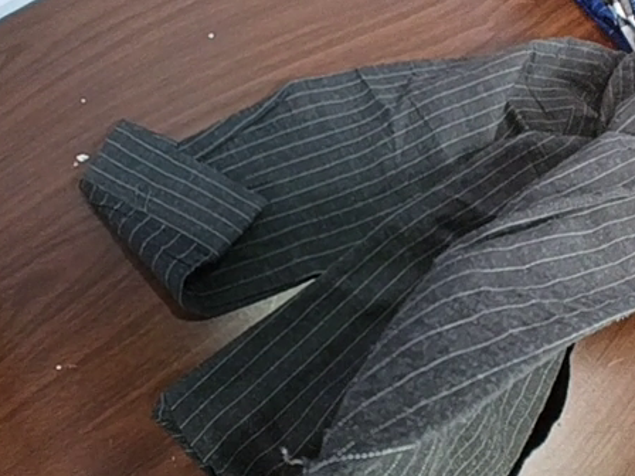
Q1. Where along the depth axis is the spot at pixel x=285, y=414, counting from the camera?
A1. 273 millimetres.

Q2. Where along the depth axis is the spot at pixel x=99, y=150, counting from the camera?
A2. 303 millimetres.

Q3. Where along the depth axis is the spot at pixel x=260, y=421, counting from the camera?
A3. 269 millimetres.

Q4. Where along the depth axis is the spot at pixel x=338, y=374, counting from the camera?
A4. 285 millimetres.

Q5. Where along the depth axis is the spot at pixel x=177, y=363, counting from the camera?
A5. 275 millimetres.

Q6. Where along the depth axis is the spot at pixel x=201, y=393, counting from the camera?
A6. 267 millimetres.

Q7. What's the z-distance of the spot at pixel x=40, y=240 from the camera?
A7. 279 millimetres, roughly.

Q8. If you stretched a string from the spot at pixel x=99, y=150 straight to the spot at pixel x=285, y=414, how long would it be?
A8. Somewhere around 214 millimetres.

